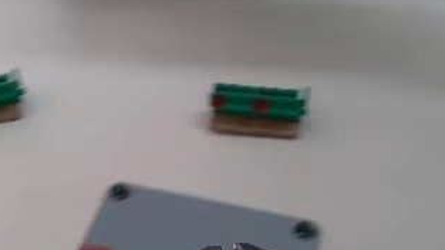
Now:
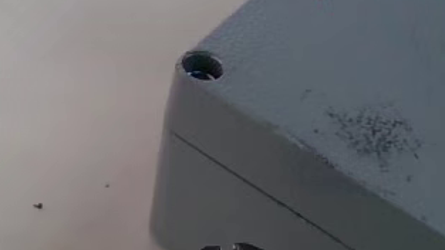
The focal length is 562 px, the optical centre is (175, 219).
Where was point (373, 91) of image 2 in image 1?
out of view
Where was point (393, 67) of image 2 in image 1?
out of view
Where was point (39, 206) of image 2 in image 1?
out of view
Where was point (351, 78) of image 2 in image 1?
out of view
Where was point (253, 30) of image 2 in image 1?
out of view
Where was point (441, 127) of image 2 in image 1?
out of view
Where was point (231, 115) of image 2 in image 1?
out of view
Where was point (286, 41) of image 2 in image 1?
out of view
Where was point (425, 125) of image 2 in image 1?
out of view
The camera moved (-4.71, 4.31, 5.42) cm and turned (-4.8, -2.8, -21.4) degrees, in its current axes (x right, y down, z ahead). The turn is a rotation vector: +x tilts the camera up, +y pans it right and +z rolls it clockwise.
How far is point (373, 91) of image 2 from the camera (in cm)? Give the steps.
Match in image 1: out of view, so can't triangulate
Depth ≈ 10.7 cm
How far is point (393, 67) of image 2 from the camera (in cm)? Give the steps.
Match in image 1: out of view, so can't triangulate
Depth ≈ 11.1 cm
